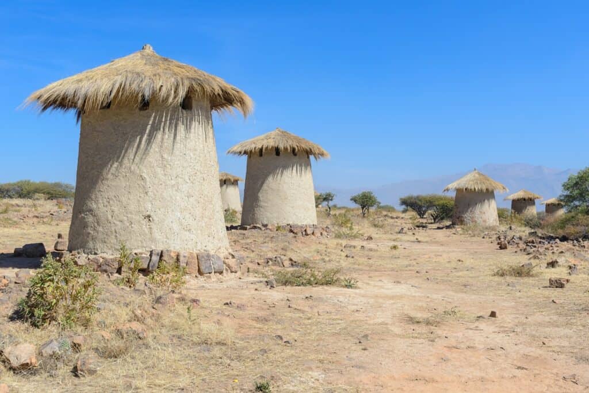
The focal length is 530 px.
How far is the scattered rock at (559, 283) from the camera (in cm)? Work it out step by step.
Edges: (548, 280), (569, 281)
True size: about 30.6 cm
Size in pixels = sqrt((569 - 548)^2 + (281 - 280)^2) = 21 px
Depth = focal length * true size / size in pixels = 530 * 30.6 / 21 = 772.3 cm
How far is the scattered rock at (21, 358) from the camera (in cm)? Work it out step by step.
Edges: (1, 355), (37, 355)
True size: about 24.4 cm
Size in pixels = 37 - 1 = 36 px
Depth = focal length * true size / size in pixels = 530 * 24.4 / 36 = 359.2 cm
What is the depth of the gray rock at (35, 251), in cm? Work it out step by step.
Edges: (22, 251), (46, 249)
True size: about 37.8 cm
Size in pixels = sqrt((46 - 22)^2 + (251 - 249)^2) = 24 px
Depth = focal length * true size / size in pixels = 530 * 37.8 / 24 = 834.8 cm
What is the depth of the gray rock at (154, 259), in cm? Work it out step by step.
Edges: (156, 249), (152, 272)
True size: about 29.3 cm
Size in pixels = sqrt((156 - 152)^2 + (272 - 249)^2) = 23 px
Depth = focal length * true size / size in pixels = 530 * 29.3 / 23 = 675.2 cm
